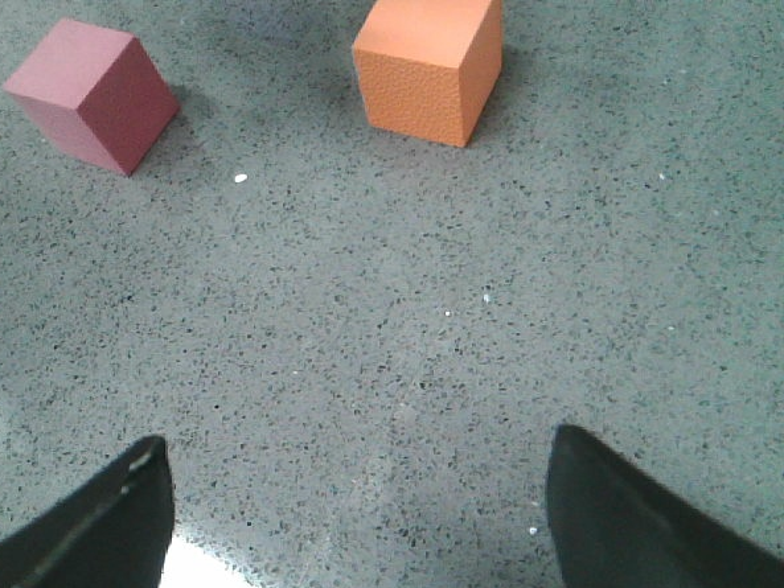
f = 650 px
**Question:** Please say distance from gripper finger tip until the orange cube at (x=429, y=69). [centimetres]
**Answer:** 26.1 cm

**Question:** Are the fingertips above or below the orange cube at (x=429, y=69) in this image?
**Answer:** below

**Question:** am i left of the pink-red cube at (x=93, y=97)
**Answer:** nope

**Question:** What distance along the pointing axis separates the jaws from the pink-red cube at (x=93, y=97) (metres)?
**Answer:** 0.281 m

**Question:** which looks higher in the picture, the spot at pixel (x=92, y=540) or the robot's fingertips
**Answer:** the robot's fingertips

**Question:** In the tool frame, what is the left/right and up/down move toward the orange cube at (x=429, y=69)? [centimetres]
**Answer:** right: 3.1 cm; up: 6.5 cm

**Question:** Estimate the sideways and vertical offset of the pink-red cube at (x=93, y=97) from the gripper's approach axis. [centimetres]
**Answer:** left: 15.2 cm; up: 5.0 cm

